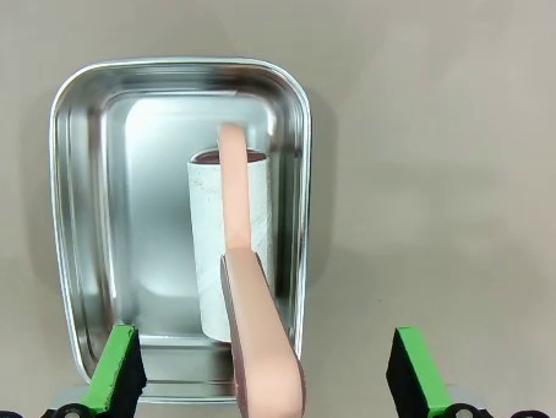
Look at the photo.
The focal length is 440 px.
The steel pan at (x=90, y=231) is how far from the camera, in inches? Roughly 10 inches.
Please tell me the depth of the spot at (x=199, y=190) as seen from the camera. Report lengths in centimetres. 21 centimetres or so.
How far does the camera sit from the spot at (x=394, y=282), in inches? Roughly 12 inches.
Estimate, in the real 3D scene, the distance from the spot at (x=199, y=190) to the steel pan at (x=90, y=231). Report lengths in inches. Estimated: 3 inches.
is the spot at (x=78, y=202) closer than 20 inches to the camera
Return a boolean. True
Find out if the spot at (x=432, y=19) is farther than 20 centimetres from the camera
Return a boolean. True
